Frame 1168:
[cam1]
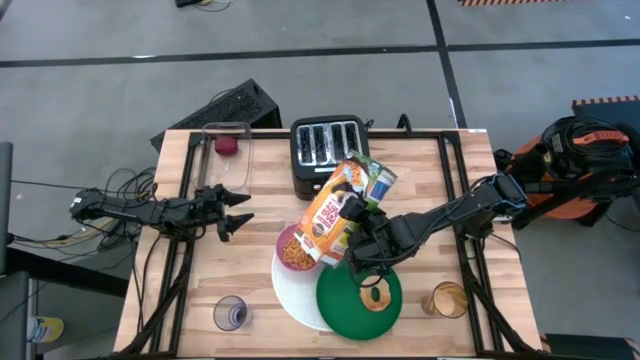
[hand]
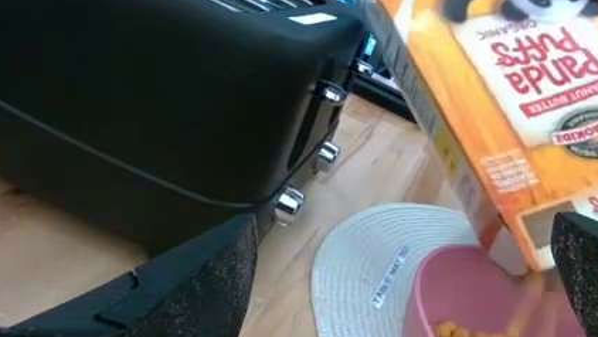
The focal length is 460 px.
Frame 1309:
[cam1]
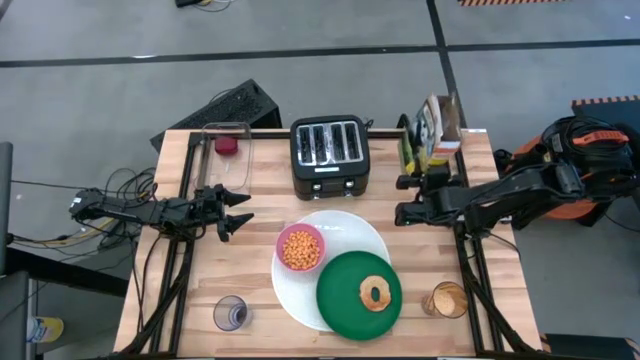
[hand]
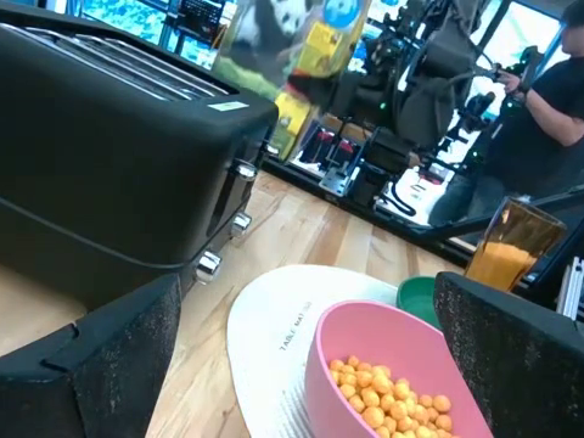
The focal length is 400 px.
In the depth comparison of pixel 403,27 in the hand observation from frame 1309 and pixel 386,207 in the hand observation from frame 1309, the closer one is pixel 403,27 in the hand observation from frame 1309.
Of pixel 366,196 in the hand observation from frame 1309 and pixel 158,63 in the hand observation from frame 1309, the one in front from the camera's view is pixel 158,63 in the hand observation from frame 1309.
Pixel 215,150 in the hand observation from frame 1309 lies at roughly 23.5 cm from the camera.
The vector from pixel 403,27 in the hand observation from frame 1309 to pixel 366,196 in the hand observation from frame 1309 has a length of 31.3 cm.
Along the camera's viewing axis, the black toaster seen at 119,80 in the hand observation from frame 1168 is 26.1 cm out.
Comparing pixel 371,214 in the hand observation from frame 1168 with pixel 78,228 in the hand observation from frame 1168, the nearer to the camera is pixel 78,228 in the hand observation from frame 1168.
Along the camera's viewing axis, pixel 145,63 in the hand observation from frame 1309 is 36.8 cm out.
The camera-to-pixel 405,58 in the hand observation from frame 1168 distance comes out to 28.9 cm.
